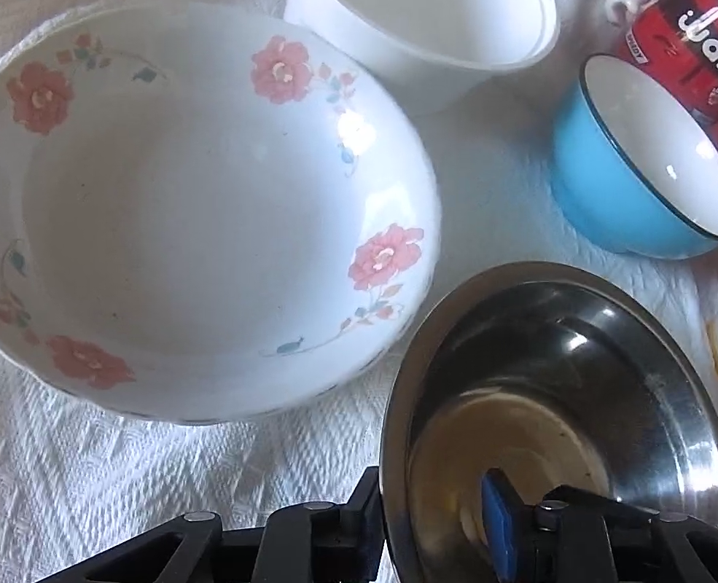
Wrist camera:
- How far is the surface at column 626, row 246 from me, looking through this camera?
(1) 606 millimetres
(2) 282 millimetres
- (2) 282 millimetres
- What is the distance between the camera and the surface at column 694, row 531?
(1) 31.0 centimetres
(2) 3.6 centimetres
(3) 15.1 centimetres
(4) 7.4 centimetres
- (4) 7.4 centimetres
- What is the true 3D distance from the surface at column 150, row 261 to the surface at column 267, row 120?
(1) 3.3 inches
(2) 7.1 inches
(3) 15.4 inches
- (1) 3.3 inches
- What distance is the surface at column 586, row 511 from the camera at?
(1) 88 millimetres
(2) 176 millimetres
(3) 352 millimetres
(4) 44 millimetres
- (1) 88 millimetres
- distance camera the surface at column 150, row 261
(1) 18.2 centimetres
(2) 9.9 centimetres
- (1) 18.2 centimetres
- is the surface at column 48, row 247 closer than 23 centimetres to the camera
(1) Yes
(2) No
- (1) Yes
